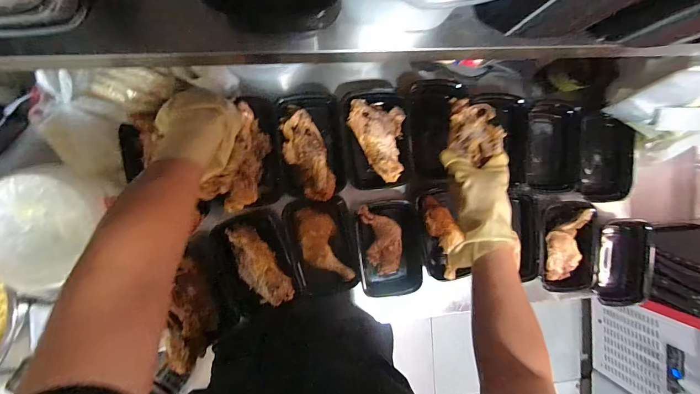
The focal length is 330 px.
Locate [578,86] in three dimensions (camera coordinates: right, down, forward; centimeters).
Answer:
(49.4, -23.8, 70.2)

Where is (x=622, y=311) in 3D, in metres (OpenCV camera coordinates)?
(1.321, 0.556, 1.577)

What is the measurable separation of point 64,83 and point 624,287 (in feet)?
4.203

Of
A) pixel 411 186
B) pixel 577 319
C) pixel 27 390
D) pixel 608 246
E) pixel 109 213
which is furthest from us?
pixel 577 319

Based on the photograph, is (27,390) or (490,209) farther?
(490,209)

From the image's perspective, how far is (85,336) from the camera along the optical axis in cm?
28.2

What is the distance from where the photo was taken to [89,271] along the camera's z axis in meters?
0.297

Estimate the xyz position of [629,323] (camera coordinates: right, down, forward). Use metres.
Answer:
(1.347, 0.609, 1.569)

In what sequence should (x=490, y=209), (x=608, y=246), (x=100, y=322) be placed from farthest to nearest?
1. (x=608, y=246)
2. (x=490, y=209)
3. (x=100, y=322)

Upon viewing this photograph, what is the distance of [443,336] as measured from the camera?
168.1cm

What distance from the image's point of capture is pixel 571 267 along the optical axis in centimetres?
79.5

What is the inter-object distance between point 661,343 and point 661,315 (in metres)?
0.143

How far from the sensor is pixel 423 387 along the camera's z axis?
1753mm

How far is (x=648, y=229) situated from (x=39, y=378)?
114.0cm

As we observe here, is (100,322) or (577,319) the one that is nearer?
(100,322)

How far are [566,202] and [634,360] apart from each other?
1.428m

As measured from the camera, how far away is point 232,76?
0.662 meters

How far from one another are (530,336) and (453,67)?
533 millimetres

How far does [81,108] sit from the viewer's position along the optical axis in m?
0.575

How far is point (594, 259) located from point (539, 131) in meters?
0.370

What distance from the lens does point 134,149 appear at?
2.024 feet

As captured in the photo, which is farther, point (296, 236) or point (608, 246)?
point (608, 246)

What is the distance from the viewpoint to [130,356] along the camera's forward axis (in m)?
0.311
